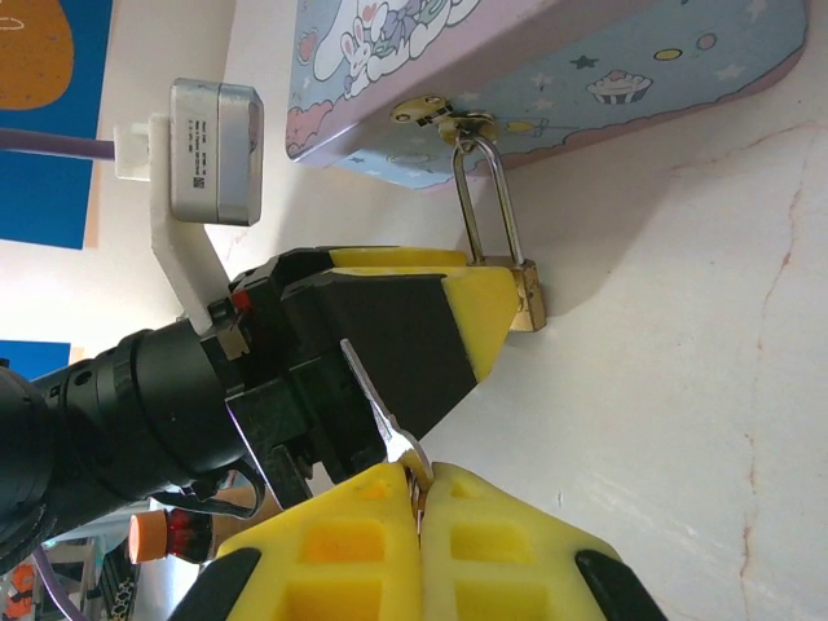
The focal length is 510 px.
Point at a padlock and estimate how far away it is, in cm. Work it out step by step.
Location: (531, 317)
Edge pixels: (468, 239), (515, 224)
Size in the image = √((515 − 468)² + (239 − 224)²) = 49 px
Actual size ≈ 1.9 cm
Distance from the camera = focal length × actual size ÷ size in the image = 510 × 1.9 ÷ 49 = 19.8 cm
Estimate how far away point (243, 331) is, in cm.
15.3
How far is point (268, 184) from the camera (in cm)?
47.0
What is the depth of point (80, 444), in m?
0.164
